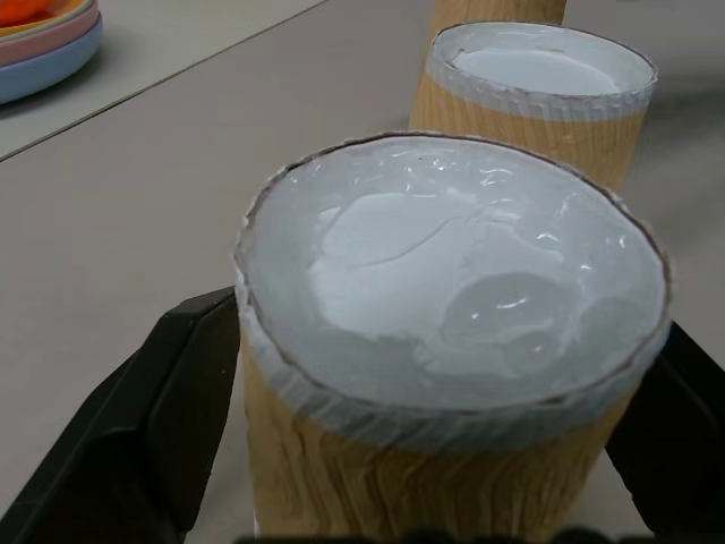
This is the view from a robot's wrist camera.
Depth check: which is nearer the camera, the spot at pixel (332, 166) or the spot at pixel (9, 244)?
=> The spot at pixel (332, 166) is closer to the camera.
Depth check: which is nearer the camera, the spot at pixel (292, 19) or the spot at pixel (292, 196)?
=> The spot at pixel (292, 196) is closer to the camera.
Depth check: which is nearer the camera, the spot at pixel (445, 76) or the spot at pixel (247, 244)?
=> The spot at pixel (247, 244) is closer to the camera.
Depth reading at the spot at pixel (160, 115)?
=> It's 251 millimetres away.
What's the as-the-crow-flies distance from the spot at pixel (445, 76) to the spot at pixel (332, 166)?
=> They're about 49 millimetres apart.
